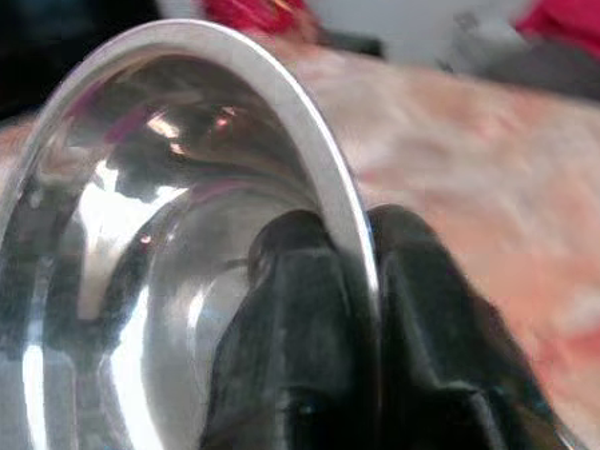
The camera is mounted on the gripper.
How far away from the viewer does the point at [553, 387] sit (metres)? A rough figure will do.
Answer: 0.24 metres
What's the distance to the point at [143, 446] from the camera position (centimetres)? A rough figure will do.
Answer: 15 centimetres
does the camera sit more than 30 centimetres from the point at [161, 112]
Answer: No
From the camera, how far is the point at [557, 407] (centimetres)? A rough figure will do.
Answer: 23 centimetres
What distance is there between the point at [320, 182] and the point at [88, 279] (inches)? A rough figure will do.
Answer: 4 inches
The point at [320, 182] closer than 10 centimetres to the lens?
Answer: Yes
